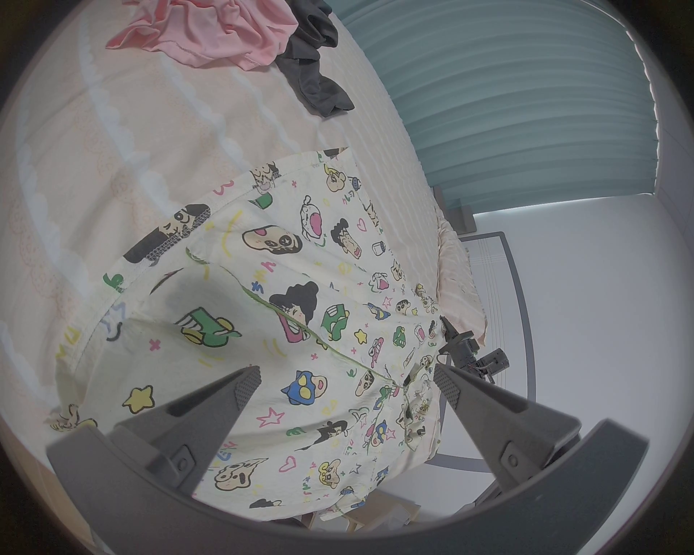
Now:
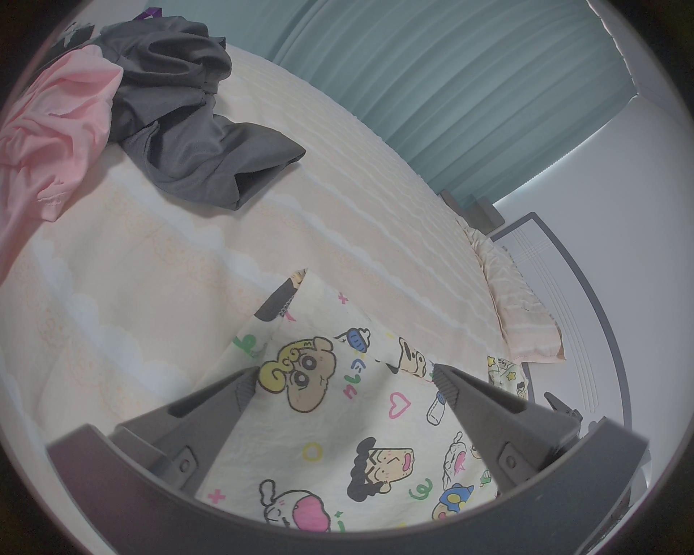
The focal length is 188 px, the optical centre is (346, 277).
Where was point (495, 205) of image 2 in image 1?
[474, 215]
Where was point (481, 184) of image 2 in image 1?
[470, 193]
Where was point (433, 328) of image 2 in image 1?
[386, 225]
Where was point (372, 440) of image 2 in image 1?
[348, 226]
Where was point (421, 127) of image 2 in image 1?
[439, 126]
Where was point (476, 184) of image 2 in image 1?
[465, 191]
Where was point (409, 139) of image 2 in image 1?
[424, 132]
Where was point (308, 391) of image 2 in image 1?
[334, 184]
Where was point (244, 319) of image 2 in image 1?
[320, 151]
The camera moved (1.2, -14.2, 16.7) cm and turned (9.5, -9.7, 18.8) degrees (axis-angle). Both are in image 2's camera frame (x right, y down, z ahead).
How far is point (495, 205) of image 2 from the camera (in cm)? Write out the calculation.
Match in image 1: (474, 215)
Lens distortion: too large to triangulate
Estimated depth ≈ 116.2 cm
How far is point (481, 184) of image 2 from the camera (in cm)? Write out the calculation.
Match in image 1: (470, 193)
Lens distortion: too large to triangulate
Estimated depth ≈ 113.7 cm
